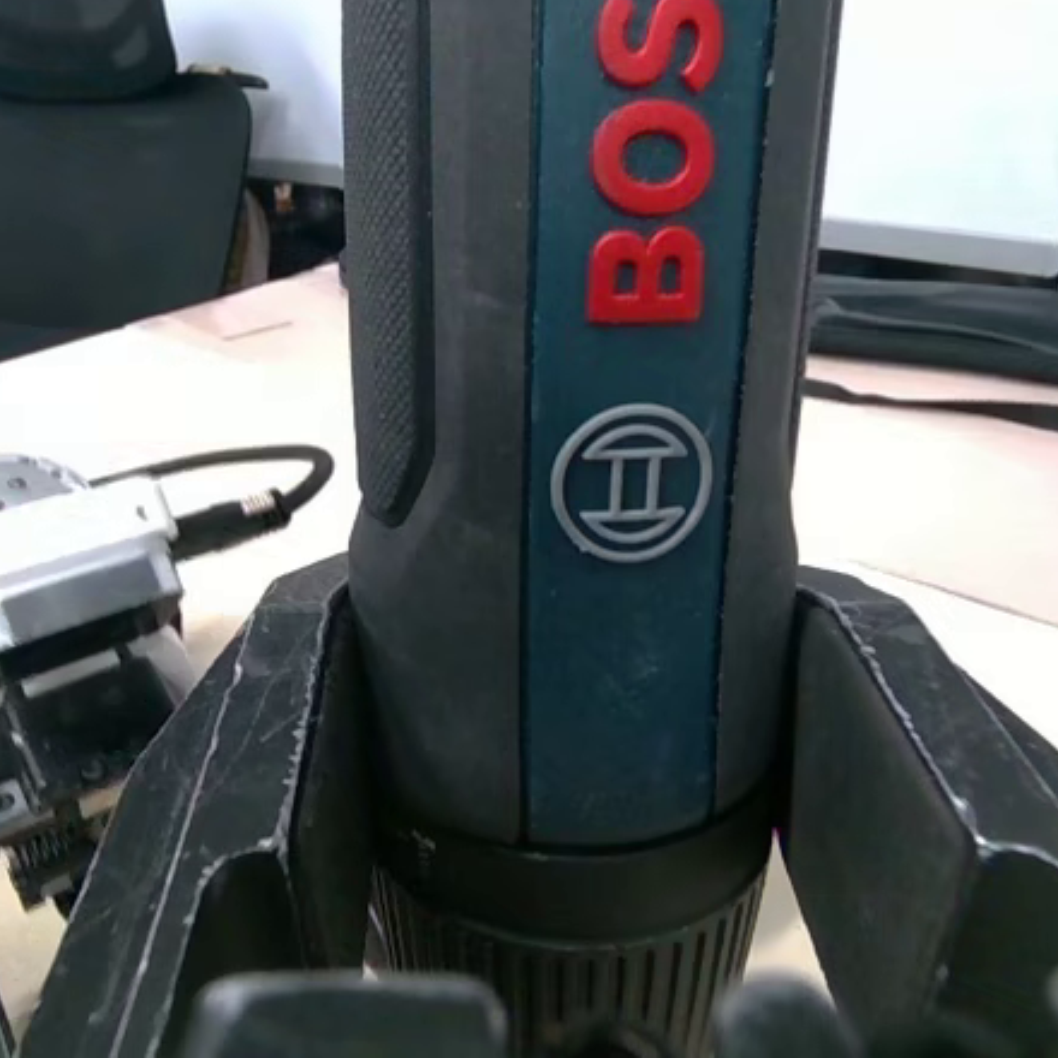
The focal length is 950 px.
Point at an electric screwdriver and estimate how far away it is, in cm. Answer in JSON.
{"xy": [585, 90], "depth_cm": 6.0}
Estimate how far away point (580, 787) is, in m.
0.071
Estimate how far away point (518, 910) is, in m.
0.074
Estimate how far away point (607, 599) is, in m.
0.067
